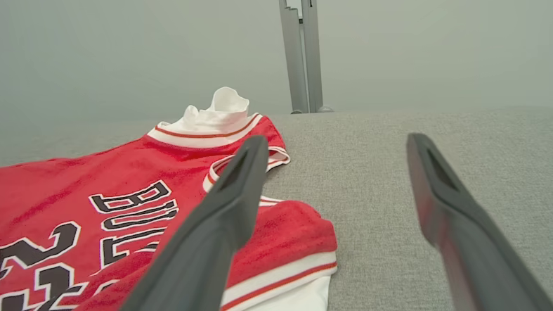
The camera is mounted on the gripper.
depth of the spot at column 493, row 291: 2.4 in
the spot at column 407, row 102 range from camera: 29.8 in
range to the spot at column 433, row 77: 28.0 in
